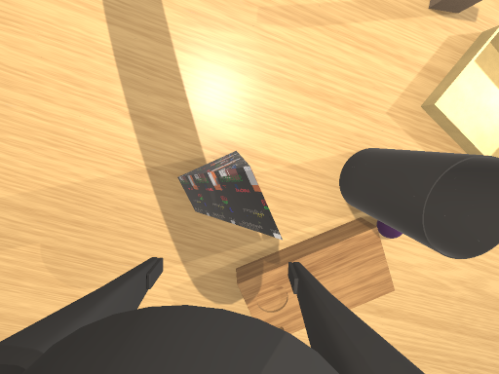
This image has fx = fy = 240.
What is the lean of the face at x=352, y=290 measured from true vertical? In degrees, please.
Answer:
90
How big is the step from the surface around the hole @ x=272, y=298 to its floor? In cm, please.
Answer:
0.4
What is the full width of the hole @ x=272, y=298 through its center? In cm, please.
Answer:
4.7
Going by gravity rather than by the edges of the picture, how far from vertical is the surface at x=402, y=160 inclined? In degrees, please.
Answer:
0
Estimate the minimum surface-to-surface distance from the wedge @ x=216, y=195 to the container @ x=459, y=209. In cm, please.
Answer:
13.6
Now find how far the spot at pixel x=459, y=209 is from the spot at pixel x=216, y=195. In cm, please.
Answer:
27.9
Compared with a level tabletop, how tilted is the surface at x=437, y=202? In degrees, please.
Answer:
90
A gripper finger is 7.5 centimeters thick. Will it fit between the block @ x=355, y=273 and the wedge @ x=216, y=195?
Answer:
yes
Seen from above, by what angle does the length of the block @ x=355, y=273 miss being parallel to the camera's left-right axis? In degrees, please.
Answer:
21
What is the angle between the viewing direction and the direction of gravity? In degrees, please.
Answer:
13
